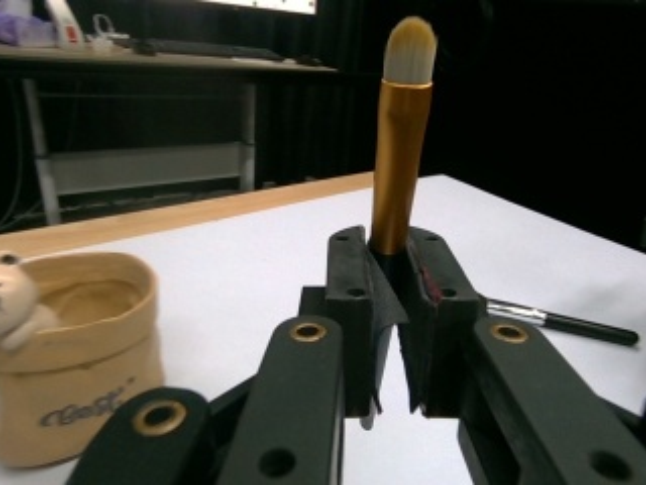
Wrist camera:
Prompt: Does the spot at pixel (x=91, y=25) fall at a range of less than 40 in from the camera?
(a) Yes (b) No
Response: (b) No

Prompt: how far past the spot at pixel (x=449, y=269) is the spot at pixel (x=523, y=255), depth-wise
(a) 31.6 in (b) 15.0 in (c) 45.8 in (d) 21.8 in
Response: (b) 15.0 in

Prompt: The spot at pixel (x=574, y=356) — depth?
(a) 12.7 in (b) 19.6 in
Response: (a) 12.7 in

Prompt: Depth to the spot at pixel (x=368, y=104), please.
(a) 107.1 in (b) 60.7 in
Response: (b) 60.7 in

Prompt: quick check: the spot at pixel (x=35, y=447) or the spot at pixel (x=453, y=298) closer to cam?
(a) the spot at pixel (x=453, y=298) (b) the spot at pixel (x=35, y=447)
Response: (a) the spot at pixel (x=453, y=298)

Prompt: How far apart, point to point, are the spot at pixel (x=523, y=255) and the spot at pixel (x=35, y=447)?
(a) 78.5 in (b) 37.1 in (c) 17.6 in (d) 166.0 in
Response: (c) 17.6 in

